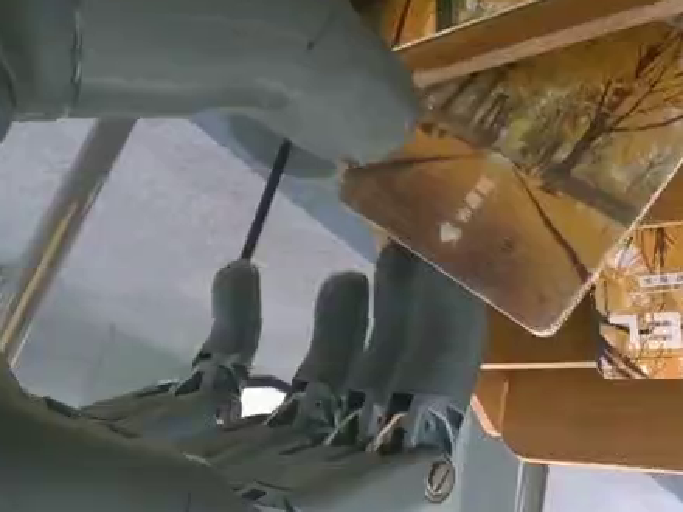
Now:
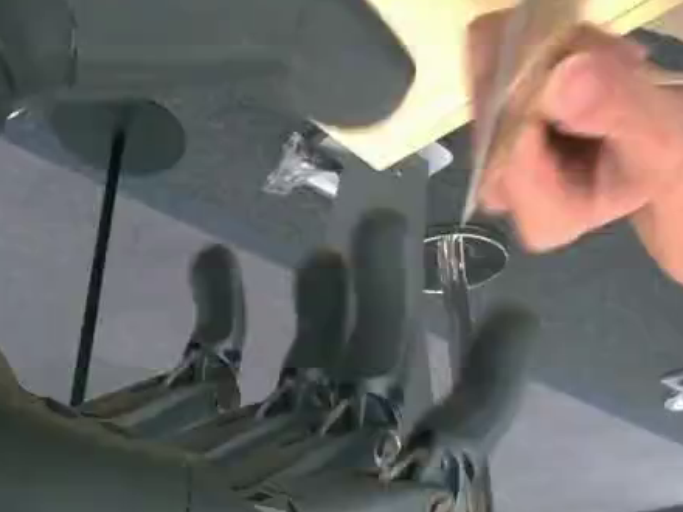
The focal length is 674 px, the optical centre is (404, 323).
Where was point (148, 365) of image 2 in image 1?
hidden
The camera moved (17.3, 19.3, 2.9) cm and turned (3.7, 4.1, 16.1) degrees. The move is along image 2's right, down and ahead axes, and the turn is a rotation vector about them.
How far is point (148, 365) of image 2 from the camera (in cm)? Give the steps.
In image 1: hidden, so can't triangulate
Depth: about 239.7 cm
